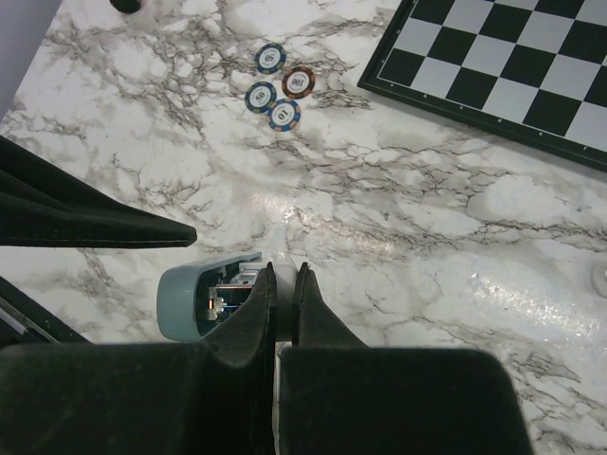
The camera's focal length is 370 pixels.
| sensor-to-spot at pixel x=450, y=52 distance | 35.8 cm |
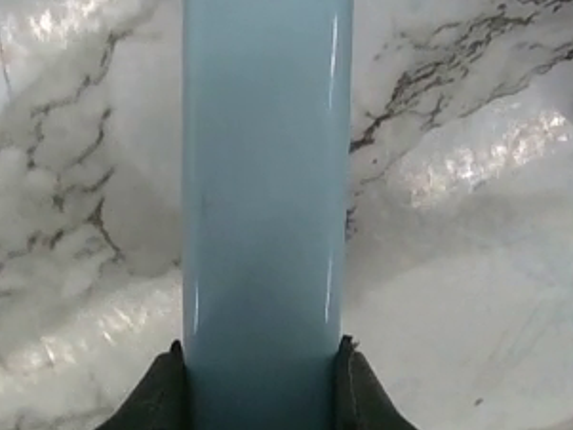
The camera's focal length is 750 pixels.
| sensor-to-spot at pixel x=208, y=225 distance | 12.6 cm |
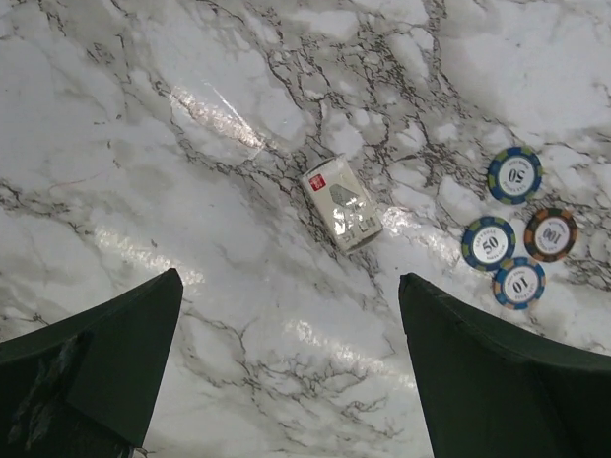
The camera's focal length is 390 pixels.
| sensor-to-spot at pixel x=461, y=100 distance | 25.5 cm |
